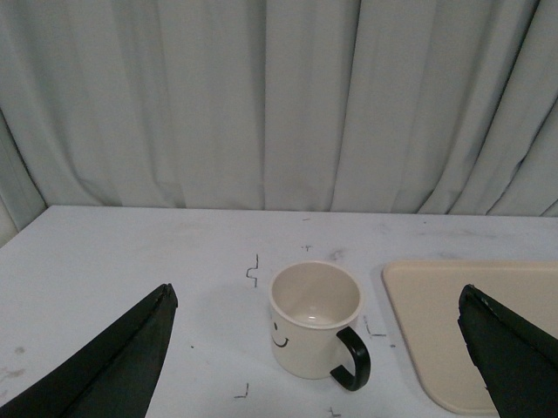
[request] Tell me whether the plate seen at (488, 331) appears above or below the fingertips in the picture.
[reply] below
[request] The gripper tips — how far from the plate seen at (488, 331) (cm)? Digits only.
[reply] 4.7
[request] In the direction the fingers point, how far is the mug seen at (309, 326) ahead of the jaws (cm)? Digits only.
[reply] 13.5
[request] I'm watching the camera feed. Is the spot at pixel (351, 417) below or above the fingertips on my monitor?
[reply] below
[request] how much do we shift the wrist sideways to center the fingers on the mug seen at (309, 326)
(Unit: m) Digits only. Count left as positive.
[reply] -0.018
